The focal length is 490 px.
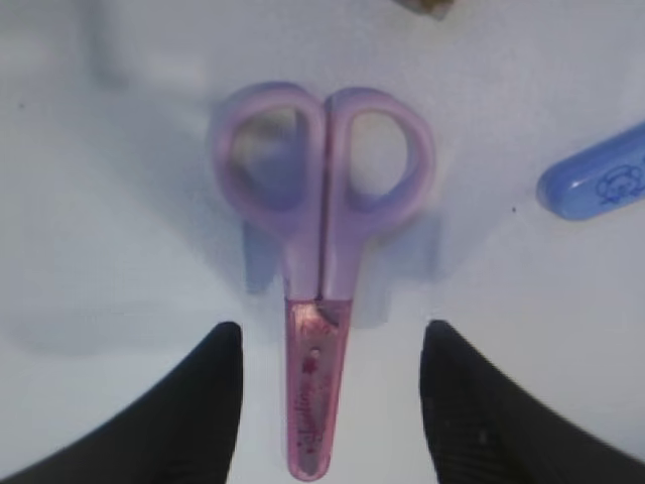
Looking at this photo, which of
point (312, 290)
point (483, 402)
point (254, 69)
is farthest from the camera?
point (312, 290)

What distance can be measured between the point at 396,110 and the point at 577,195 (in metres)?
0.051

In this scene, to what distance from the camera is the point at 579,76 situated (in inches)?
4.67

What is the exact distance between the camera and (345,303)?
0.137 metres

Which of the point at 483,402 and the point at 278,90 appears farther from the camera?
the point at 278,90

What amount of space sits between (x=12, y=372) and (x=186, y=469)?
0.321 ft

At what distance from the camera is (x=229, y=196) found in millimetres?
125

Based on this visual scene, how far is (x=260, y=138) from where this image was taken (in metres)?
0.120

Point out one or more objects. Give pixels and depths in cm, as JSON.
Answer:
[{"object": "pink scissors", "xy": [320, 272], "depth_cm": 13.3}]

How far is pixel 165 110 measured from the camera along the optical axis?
0.384 feet

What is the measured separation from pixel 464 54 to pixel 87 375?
0.446ft

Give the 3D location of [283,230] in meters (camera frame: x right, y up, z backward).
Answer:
(-0.010, -0.001, -0.128)

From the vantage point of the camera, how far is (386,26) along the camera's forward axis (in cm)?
11.2

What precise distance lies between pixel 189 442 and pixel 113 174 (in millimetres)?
71

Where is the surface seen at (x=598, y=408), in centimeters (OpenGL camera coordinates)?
(9.0, -6.0, -16.4)

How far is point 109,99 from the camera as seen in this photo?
0.115 m

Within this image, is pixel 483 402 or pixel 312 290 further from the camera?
pixel 312 290

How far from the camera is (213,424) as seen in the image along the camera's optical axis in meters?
0.094
